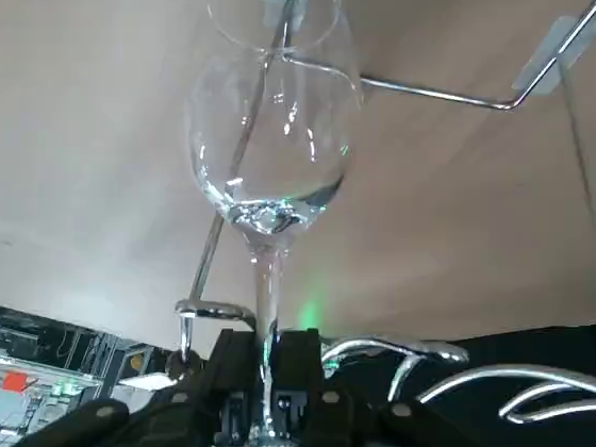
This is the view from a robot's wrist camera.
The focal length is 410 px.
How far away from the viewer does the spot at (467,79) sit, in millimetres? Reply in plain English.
About 326 millimetres from the camera.
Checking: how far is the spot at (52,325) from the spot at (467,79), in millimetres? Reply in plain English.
About 5681 millimetres.
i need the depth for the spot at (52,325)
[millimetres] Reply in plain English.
It's about 4907 millimetres away.
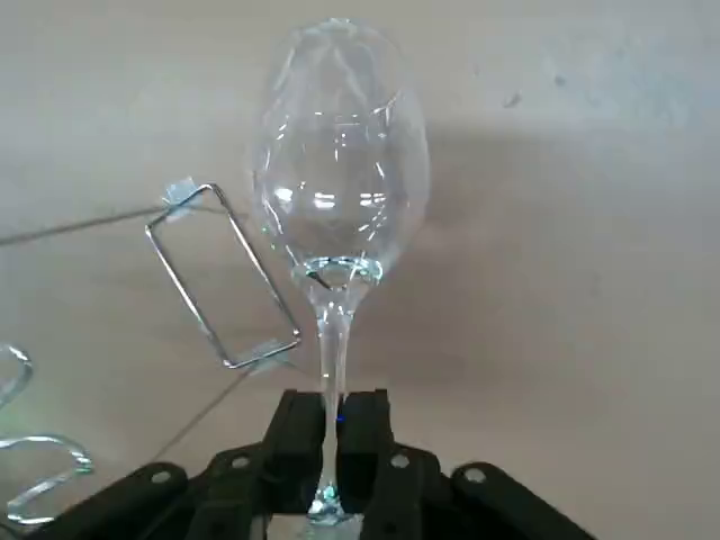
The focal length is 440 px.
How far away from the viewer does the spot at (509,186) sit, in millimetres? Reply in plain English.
About 357 millimetres from the camera.
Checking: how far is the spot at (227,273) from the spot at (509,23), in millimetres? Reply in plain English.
About 361 millimetres.
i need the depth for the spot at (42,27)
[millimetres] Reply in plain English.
It's about 463 millimetres away.
